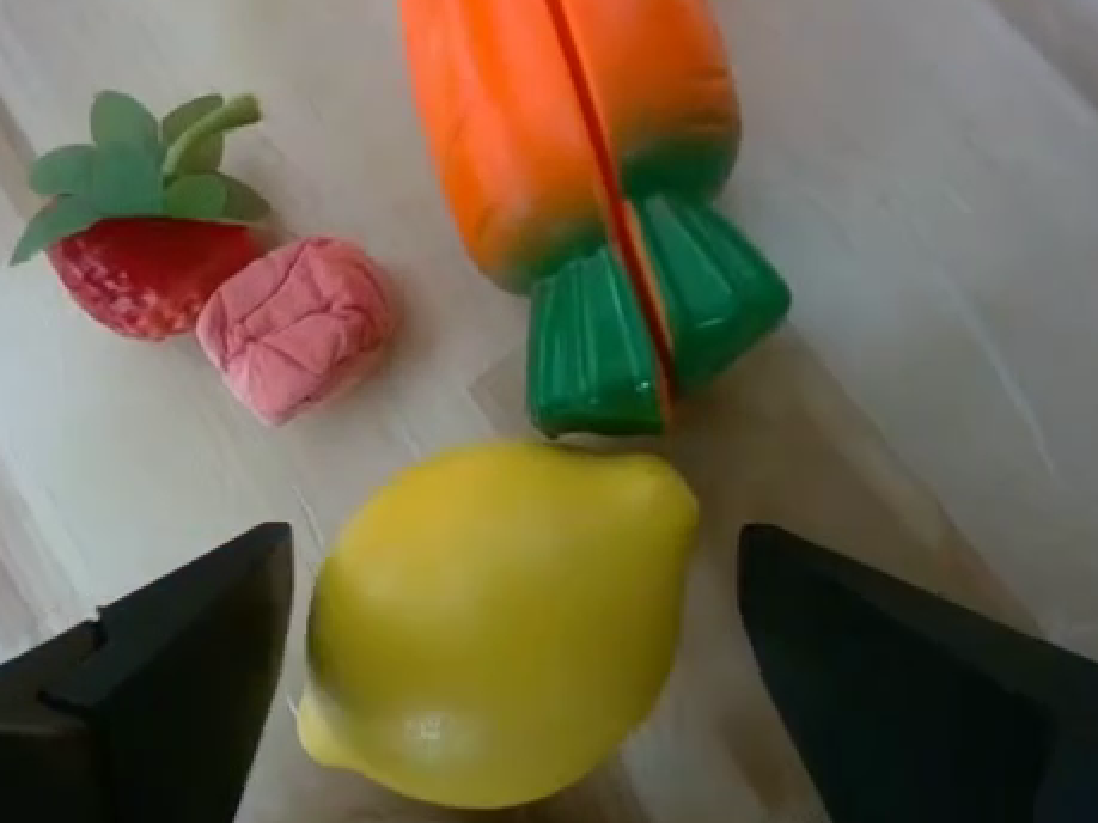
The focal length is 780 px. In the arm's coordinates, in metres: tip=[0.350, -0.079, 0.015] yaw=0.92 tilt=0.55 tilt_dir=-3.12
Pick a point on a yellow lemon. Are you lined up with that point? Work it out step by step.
Yellow lemon: pixel (498, 618)
Spot straight below the gripper: (518, 556)
Offset right in the picture ≈ 0.001 m
Offset up in the picture ≈ -0.007 m
Picture right, in the arm's axes = (cos(yaw), sin(yaw)) = (cos(0.92), sin(0.92)) = (0.606, 0.796)
Picture up, in the arm's axes = (-sin(yaw), cos(yaw)) = (-0.796, 0.606)
Move = offset right × picture right + offset up × picture up = 0.001 × (0.606, 0.796) + (-0.007) × (-0.796, 0.606) = (0.006, -0.003) m
New position = tip + move = (0.350, -0.079) + (0.006, -0.003) = (0.356, -0.082) m
Length of the move = √(0.006² + (-0.003)²) = 0.007 m
Lined up (within 0.02 m)? 0.007 < 0.02, so yes
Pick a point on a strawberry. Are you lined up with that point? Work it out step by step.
Strawberry: pixel (142, 235)
Spot straight below the gripper: (518, 556)
Offset right in the picture ≈ -0.060 m
Offset up in the picture ≈ 0.050 m
Picture right, in the arm's axes = (cos(yaw), sin(yaw)) = (cos(0.92), sin(0.92)) = (0.606, 0.796)
Picture up, in the arm's axes = (-sin(yaw), cos(yaw)) = (-0.796, 0.606)
Move = offset right × picture right + offset up × picture up = -0.060 × (0.606, 0.796) + 0.050 × (-0.796, 0.606) = (-0.076, -0.017) m
New position = tip + move = (0.350, -0.079) + (-0.076, -0.017) = (0.274, -0.096) m
Length of the move = √((-0.076)² + (-0.017)²) = 0.078 m
Lined up (within 0.02 m)? 0.078 ≥ 0.02, so no
